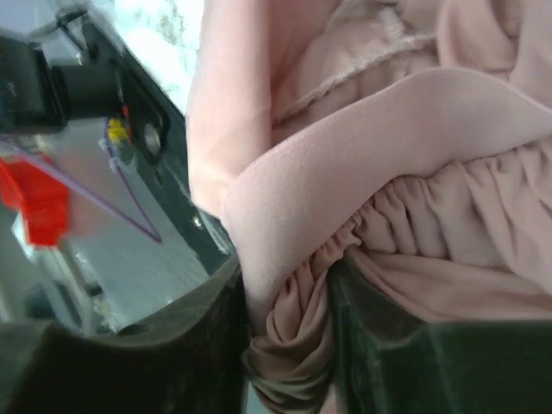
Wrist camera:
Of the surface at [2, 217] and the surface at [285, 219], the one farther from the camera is the surface at [2, 217].
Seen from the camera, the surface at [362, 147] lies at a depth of 0.117 meters.
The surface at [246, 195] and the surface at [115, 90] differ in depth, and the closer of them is the surface at [246, 195].
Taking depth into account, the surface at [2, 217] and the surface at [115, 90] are 2.345 meters apart.
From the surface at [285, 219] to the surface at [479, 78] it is 0.080 meters.
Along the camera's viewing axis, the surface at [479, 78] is 0.119 meters out.
